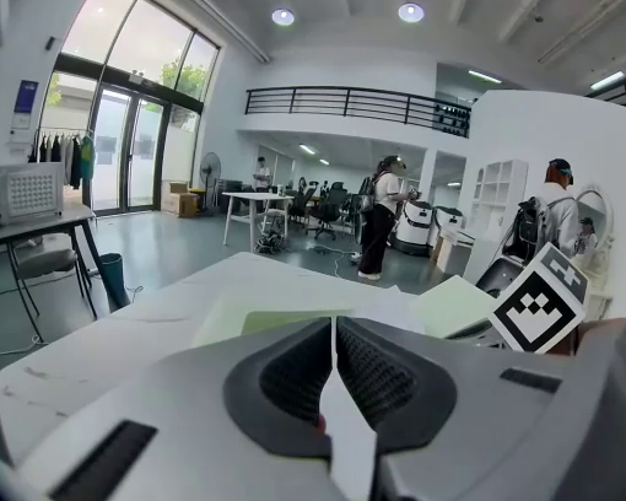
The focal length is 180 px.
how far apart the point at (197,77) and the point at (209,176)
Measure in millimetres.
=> 2979
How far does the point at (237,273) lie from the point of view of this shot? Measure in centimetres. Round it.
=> 54
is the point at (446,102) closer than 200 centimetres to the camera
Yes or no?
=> No
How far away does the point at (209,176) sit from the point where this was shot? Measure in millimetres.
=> 4313
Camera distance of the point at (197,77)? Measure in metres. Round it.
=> 3.50
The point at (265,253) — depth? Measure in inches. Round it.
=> 110
